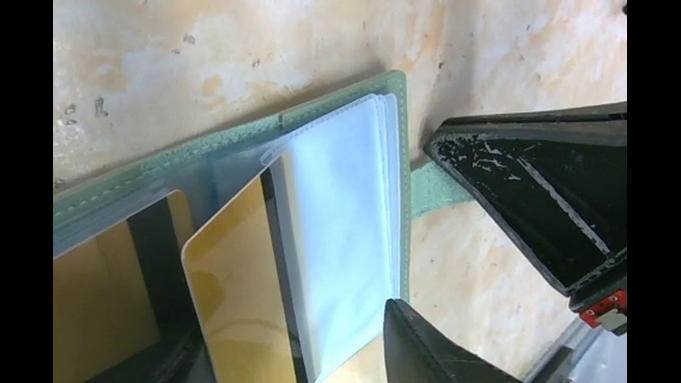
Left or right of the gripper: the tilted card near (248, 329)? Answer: left
